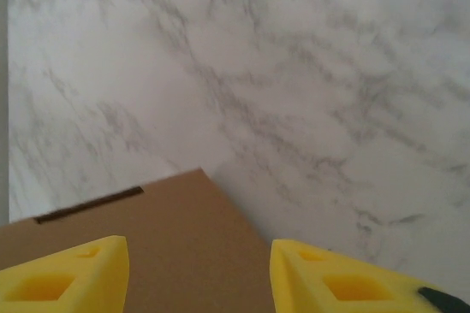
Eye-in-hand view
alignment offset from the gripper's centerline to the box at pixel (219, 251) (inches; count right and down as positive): 0.4, 1.9
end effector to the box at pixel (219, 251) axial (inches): 2.0
